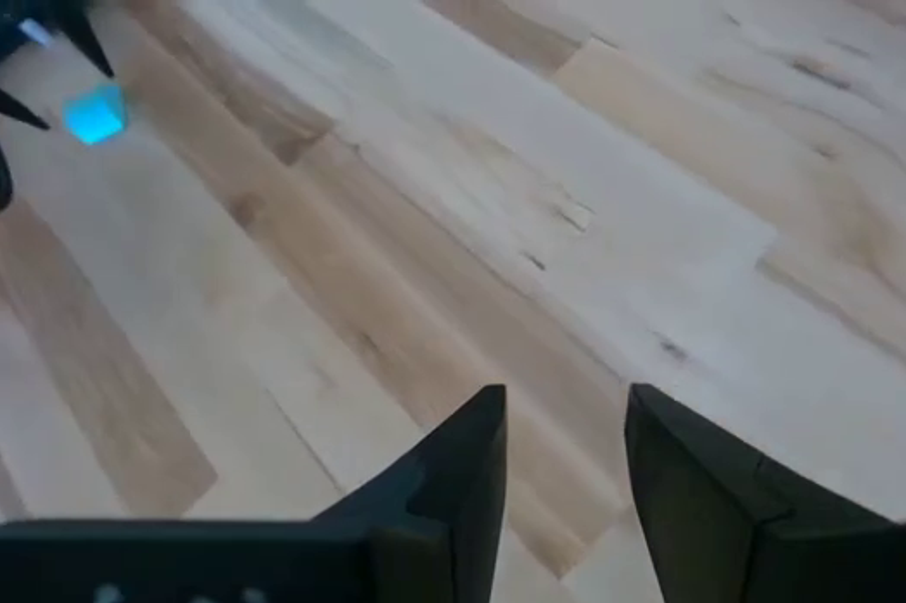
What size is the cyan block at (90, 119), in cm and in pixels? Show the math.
Physical size ≈ 4.0 cm
Edge pixels: (69, 130), (123, 103)
Apparent size = √((123 − 69)² + (130 − 103)²) = 60 px
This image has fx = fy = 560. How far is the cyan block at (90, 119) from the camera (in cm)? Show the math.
Distance = focal length × physical size ÷ apparent size = 560 × 4.0 ÷ 60 = 37.3 cm
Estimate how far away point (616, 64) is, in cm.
30.3
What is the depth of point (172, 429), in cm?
28.6
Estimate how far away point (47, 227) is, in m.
0.36
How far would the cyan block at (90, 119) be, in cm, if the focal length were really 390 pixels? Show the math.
Distance = focal length × physical size ÷ apparent size = 390 × 4.0 ÷ 60 = 26.0 cm
